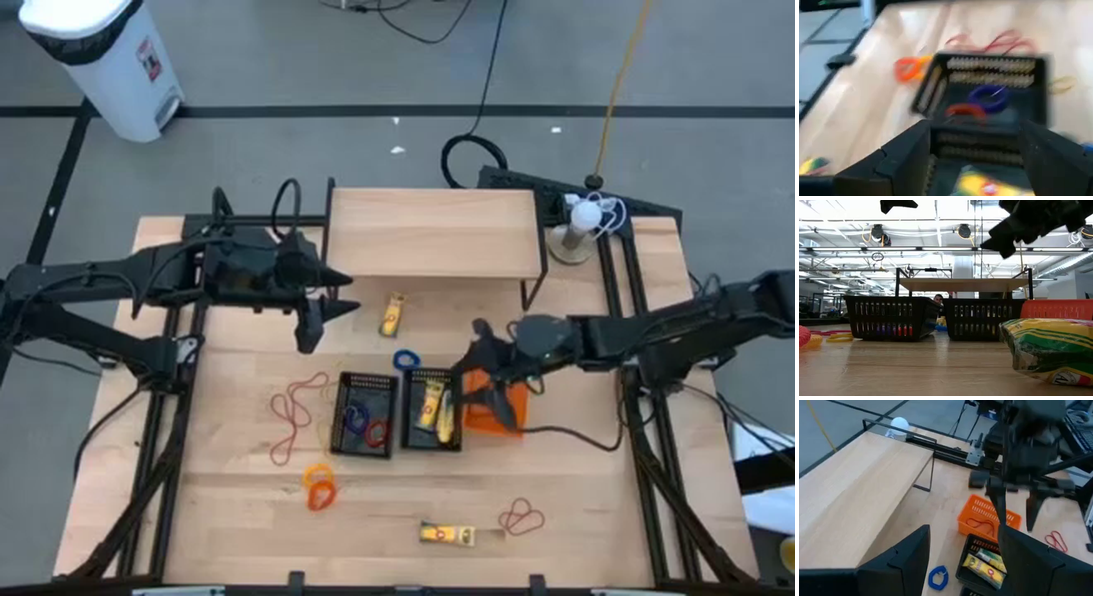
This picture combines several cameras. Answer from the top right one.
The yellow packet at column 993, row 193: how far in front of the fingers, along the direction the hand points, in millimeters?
I'd say 72 millimeters.

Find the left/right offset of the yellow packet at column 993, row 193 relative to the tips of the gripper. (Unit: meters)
Roughly 0.029 meters to the right for the yellow packet at column 993, row 193.

